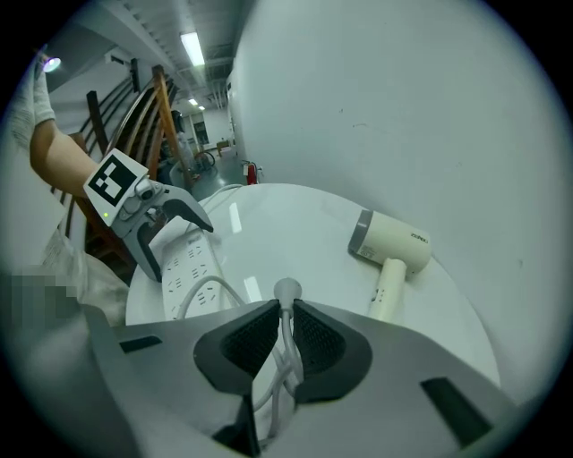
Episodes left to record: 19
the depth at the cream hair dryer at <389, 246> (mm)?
158 mm
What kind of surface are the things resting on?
They are resting on a smooth, round white tabletop.
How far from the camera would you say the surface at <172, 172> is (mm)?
1468 mm
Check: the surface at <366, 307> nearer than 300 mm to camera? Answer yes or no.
Yes
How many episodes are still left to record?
19 episodes
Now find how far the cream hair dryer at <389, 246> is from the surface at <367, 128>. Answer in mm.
298 mm
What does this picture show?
A gripper holds a pale cord over a round white table with a hair dryer and a power strip on it, while a second gripper reaches in from the left.
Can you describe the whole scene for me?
A round white table stands against a pale wall, with a cream hair dryer on the right and a white power strip on the left. One gripper in the foreground has a pale cord between its dark fingertips, and a person's arm is behind another gripper with a black-and-white square marker. A corridor with ceiling lights stretches away in the background.
